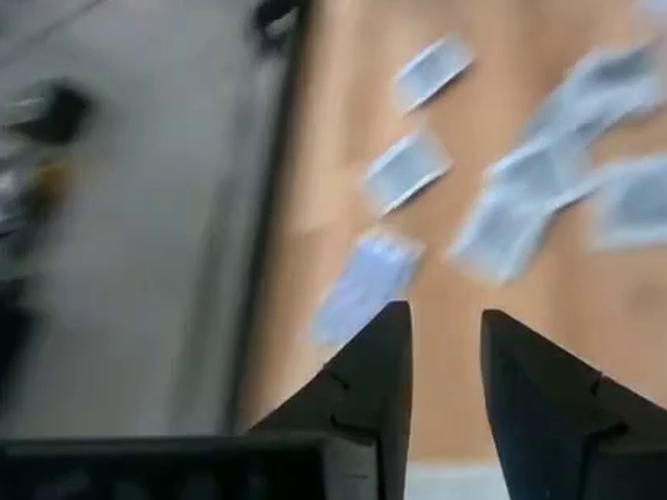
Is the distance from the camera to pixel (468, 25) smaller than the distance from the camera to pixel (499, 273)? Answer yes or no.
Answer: no
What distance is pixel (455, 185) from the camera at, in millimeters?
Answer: 364 mm
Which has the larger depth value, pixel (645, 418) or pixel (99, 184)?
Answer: pixel (99, 184)
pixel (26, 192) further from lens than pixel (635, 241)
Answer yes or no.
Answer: yes
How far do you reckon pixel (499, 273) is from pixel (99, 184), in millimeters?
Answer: 2590 mm
